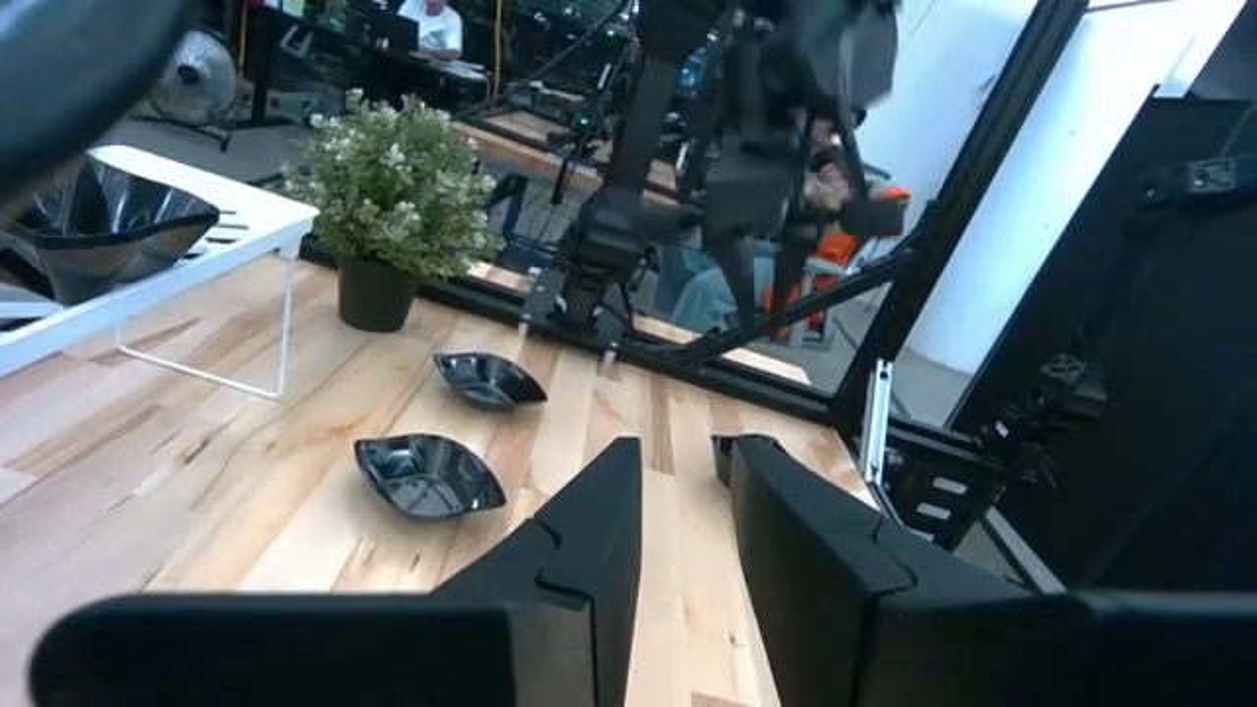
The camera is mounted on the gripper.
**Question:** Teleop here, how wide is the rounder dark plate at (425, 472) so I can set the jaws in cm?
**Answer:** 8.2 cm

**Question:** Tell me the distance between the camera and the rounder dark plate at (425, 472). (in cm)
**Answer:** 44.8 cm

